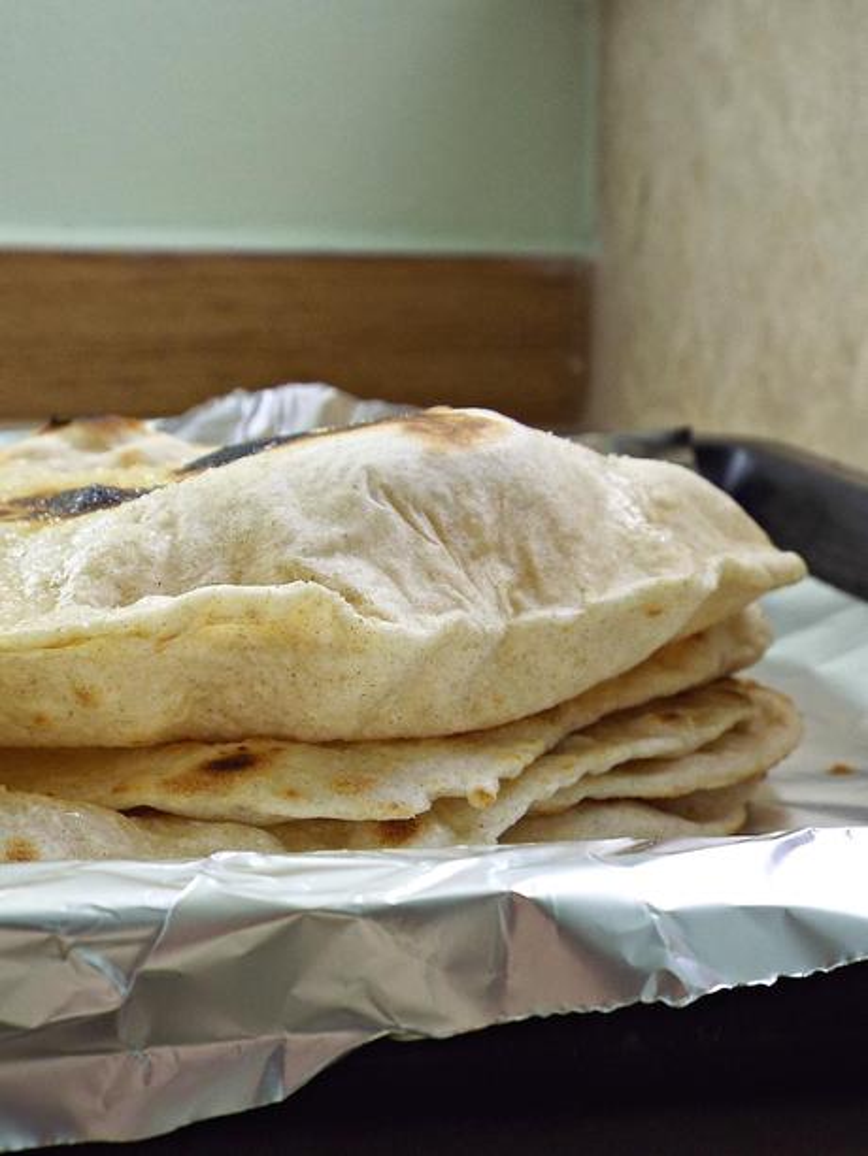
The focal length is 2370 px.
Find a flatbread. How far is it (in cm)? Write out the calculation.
Location: (551, 777)
Opposite edges: (291, 849), (797, 728)
Apparent span = √((797 - 291)² + (849 - 728)²) = 520 px
Physical span ≈ 11.0 cm
Depth = focal length · physical span / apparent span = 2370 · 11.0 / 520 = 50.1 cm
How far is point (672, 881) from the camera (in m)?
0.42
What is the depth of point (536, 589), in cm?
50.3
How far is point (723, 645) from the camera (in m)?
0.56
